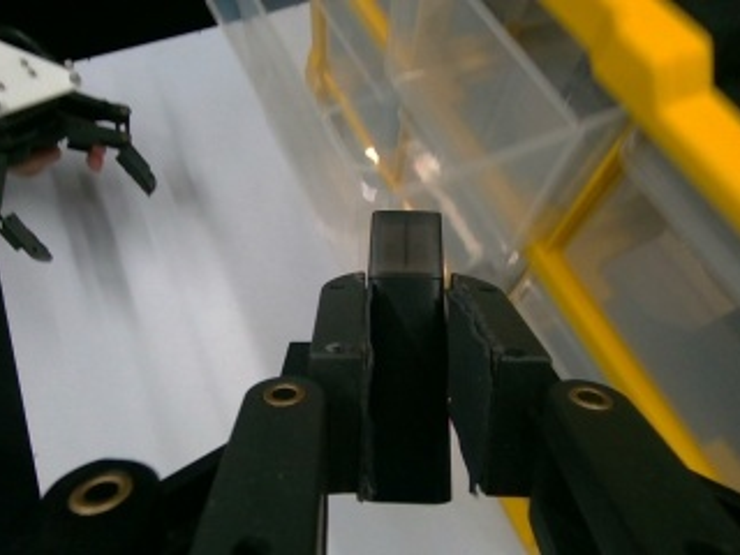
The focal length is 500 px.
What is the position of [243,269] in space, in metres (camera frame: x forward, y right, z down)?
(0.449, -0.113, -0.007)

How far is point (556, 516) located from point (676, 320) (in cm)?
14.1

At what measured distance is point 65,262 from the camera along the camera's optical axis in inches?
17.36

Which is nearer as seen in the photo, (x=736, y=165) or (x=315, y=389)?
(x=315, y=389)

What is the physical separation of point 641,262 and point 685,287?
17 millimetres

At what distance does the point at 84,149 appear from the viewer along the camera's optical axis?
1.319 ft

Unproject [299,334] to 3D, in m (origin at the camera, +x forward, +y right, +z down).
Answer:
(0.423, -0.060, 0.048)

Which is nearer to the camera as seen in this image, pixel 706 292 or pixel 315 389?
pixel 315 389

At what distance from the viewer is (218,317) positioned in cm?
42.6

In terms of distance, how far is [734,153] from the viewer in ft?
0.428

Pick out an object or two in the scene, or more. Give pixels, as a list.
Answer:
- clear drawers (447, 105)
- small dark rectangular block (405, 248)

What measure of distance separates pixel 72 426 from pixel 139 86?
365 mm

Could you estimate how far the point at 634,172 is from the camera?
0.161 metres

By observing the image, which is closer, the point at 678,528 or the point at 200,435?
the point at 678,528

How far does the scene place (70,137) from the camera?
380 mm

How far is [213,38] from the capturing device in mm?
587

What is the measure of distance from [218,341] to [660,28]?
36.5cm

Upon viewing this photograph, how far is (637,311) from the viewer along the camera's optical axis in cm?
19.1
